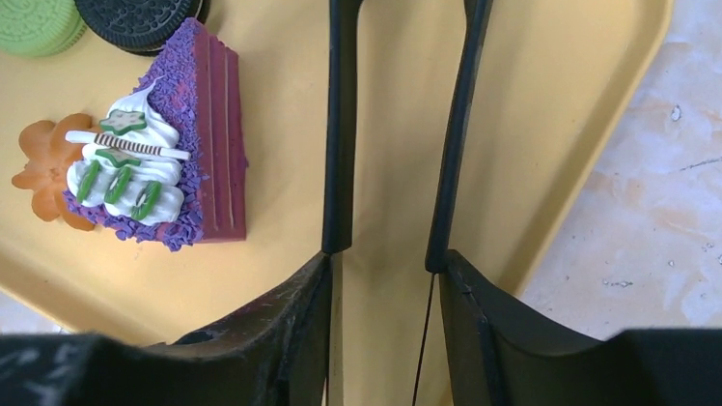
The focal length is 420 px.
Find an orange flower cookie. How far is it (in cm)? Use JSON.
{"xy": [50, 152], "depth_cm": 14.8}
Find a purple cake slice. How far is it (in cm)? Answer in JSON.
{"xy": [192, 75], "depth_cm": 13.0}
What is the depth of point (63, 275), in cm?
16.2
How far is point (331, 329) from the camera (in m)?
0.122
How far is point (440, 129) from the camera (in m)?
0.155
